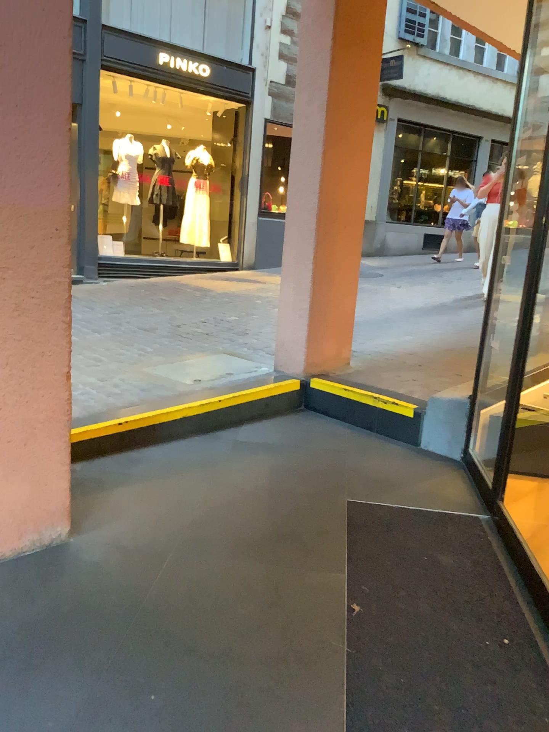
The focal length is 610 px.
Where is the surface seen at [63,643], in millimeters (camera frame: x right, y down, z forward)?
(-555, 752, 1614)

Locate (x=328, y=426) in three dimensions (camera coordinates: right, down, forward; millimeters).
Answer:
(326, 401, 3605)

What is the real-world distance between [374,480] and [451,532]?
0.52 metres

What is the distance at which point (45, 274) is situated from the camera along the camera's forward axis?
6.18 feet

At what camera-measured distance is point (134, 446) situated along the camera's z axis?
302 cm

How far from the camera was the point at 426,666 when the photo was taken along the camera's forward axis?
5.32 ft

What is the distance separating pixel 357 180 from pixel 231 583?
2682 mm

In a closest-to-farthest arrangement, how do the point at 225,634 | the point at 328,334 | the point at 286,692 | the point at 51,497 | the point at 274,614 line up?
1. the point at 286,692
2. the point at 225,634
3. the point at 274,614
4. the point at 51,497
5. the point at 328,334

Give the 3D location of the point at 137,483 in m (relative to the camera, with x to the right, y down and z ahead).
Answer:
(-0.59, 0.54, 2.63)

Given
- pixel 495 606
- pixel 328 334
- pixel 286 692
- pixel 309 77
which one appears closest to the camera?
pixel 286 692

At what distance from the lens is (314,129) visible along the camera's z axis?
365cm

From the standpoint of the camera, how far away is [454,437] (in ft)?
10.5

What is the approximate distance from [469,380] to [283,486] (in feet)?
5.40

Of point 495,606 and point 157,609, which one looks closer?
point 157,609

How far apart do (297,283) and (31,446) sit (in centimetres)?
234

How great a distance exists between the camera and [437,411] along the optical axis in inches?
128

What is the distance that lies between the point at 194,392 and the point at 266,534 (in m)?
1.48

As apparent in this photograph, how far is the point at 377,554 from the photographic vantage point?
2.19 meters

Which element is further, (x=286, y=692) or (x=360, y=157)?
(x=360, y=157)

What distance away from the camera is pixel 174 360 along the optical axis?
168 inches

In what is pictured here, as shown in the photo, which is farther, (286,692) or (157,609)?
(157,609)

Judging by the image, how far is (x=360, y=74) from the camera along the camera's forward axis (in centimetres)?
369

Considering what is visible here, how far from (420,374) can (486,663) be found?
95.9 inches
